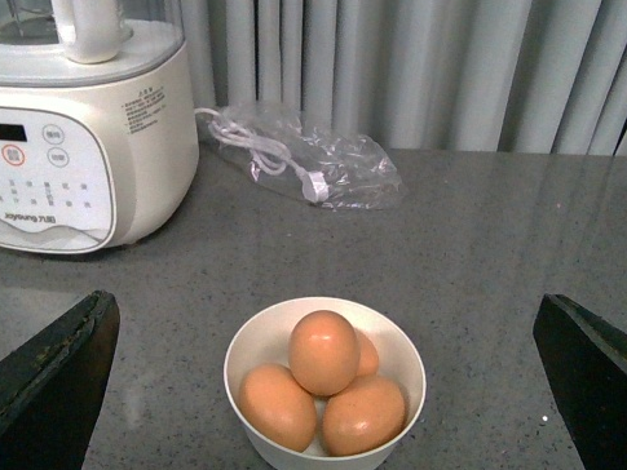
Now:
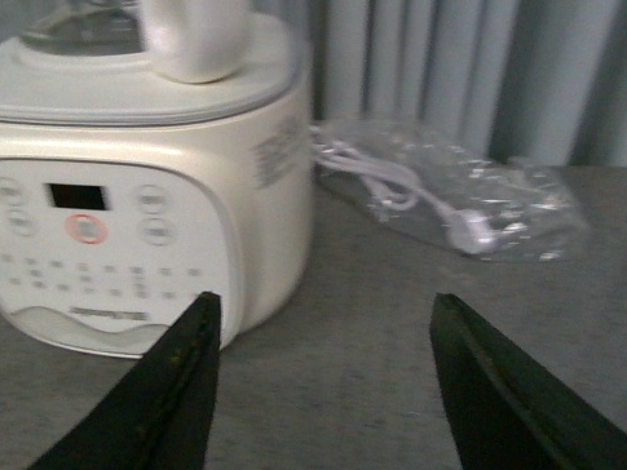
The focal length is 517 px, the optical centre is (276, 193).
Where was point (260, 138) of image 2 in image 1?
[129, 99]
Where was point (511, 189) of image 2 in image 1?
[348, 156]
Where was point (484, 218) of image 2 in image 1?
[321, 175]
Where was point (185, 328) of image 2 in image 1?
on the gripper
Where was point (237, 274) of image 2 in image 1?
[113, 189]
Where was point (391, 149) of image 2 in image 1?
[271, 129]
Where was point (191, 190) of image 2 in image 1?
[78, 128]
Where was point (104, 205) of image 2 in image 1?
[24, 138]
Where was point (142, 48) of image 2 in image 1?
[58, 41]
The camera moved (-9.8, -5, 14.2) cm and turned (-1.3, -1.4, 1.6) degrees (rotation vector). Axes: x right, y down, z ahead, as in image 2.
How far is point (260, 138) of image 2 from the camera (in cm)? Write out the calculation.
Match in image 1: (129, 99)
Lens distortion: small
Without the rotation = (129, 99) rotated by (1.3, 1.4, -1.6) degrees = (139, 91)
Shift in x = 139 - 260 = -121 px
Pixels from centre = 139 - 276 = -137 px
Depth = (focal length × move right - pixels from centre × move ahead) / shift = (517 × (-9.8) - (-137) × 14.2) / (-121) = (-5066.6 - (-1945.4)) / (-121) = -3121.2 / (-121) = 25.8 cm
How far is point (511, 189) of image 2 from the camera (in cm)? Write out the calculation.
Match in image 1: (348, 156)
Lens distortion: small
Without the rotation = (348, 156) rotated by (1.3, 1.4, -1.6) degrees = (360, 142)
Shift in x = 360 - 511 = -151 px
Pixels from centre = 360 - 276 = 84 px
Depth = (focal length × move right - pixels from centre × move ahead) / shift = (517 × (-9.8) - 84 × 14.2) / (-151) = (-5066.6 - 1192.8) / (-151) = -6259.4 / (-151) = 41.5 cm
